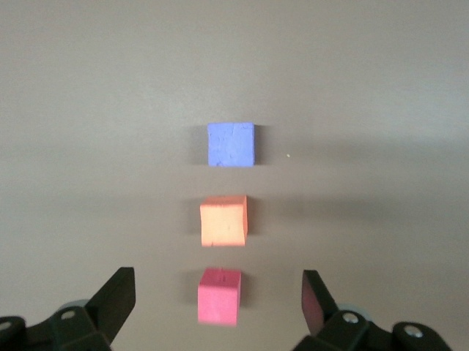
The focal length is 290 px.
Prompt: From the wrist camera view, how far is the pinkish-red cube @ (220,284) from the fingertips? No need to be exact.
Response: 287 mm

Prompt: my fingertips and the purple-blue cube @ (230,139): how far apart? No need to be exact.
Response: 246 mm

Prompt: Is the gripper going to be short of the orange block @ (223,213) even after moving 500 mm in the direction it points? Reply YES or NO.
Response: NO

